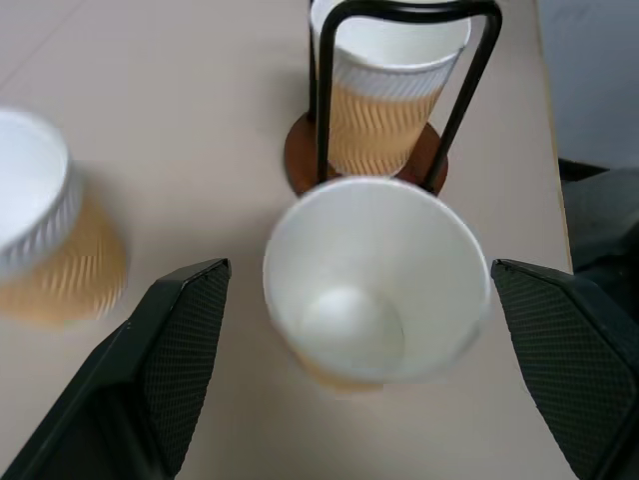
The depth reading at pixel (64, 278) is 6 inches.
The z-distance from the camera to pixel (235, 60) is 12 inches.
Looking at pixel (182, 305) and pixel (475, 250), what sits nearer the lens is pixel (182, 305).
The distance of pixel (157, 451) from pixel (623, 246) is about 19 inches.
